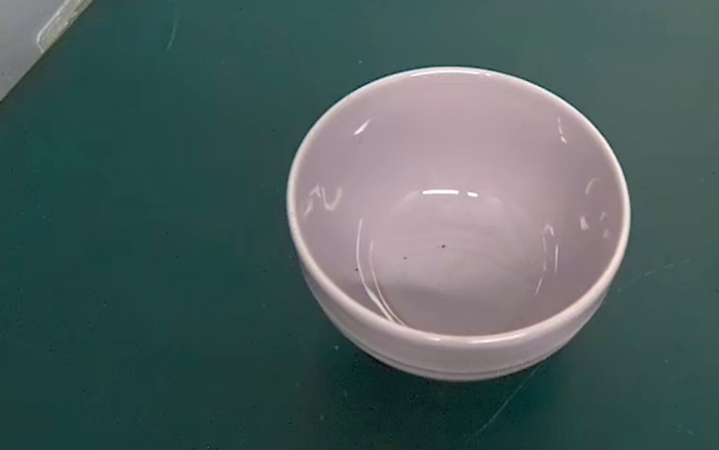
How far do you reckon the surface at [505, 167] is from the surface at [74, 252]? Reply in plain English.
The actual distance between the surface at [505, 167] and the surface at [74, 252] is close to 17.5 centimetres.
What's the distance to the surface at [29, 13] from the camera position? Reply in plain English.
From the lens, the surface at [29, 13] is about 40.5 centimetres away.
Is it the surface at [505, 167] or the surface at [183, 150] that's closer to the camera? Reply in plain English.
Looking at the surface at [505, 167] and the surface at [183, 150], what sits nearer the lens is the surface at [505, 167].
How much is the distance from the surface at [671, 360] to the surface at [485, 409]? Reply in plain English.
The vector from the surface at [671, 360] to the surface at [485, 409] has a length of 7.8 centimetres.
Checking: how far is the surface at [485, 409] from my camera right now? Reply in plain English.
The picture puts the surface at [485, 409] at a depth of 22.2 centimetres.
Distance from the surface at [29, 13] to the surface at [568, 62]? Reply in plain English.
The distance from the surface at [568, 62] to the surface at [29, 13] is 30.4 centimetres.
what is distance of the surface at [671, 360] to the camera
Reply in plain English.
Measured from the camera, the surface at [671, 360] is 22.5 centimetres away.
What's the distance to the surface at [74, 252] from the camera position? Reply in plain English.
The surface at [74, 252] appears at a camera distance of 28.3 centimetres.
